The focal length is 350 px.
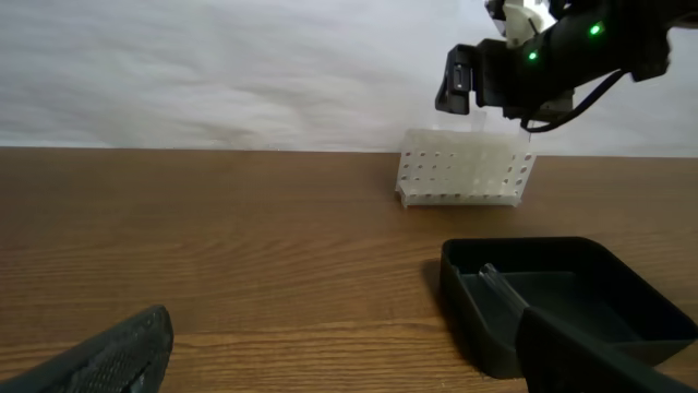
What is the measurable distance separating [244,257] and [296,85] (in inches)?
12.62

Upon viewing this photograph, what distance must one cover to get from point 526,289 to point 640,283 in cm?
9.7

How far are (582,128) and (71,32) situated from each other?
0.892 meters

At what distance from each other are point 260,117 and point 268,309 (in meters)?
0.374

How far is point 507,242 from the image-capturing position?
14.45 inches

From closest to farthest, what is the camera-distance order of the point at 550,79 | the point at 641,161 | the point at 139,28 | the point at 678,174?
the point at 550,79
the point at 139,28
the point at 678,174
the point at 641,161

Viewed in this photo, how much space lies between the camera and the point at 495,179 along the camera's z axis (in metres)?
0.495

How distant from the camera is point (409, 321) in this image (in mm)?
320

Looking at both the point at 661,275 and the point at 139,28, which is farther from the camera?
the point at 139,28

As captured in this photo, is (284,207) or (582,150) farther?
(582,150)

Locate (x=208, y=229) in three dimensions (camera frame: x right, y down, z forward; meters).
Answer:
(-0.157, 0.037, 0.413)

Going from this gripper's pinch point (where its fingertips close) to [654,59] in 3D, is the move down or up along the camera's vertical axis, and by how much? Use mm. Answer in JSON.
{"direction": "up", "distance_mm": 132}

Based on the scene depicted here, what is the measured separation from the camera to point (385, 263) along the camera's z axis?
387 mm

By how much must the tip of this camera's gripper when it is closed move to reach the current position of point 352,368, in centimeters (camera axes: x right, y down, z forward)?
(0.8, 9.7, 17.8)

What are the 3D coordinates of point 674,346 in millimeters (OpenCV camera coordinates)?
(262, 117, 277)

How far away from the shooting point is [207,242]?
0.393 m

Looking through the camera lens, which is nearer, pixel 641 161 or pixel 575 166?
pixel 575 166

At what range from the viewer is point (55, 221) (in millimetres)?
405

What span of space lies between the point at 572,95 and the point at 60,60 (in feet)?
2.179

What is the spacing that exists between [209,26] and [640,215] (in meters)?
0.710

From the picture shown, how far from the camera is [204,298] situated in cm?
32.4

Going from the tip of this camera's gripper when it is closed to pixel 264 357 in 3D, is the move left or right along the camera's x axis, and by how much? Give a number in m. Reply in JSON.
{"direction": "left", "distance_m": 0.062}

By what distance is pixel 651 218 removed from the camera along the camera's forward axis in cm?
52.7

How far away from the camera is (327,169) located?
580mm

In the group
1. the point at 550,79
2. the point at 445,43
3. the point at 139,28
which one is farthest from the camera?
the point at 445,43

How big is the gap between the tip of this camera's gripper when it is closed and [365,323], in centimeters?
23.1

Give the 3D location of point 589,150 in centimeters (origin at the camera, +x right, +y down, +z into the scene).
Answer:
(51.3, -9.9, 72.7)
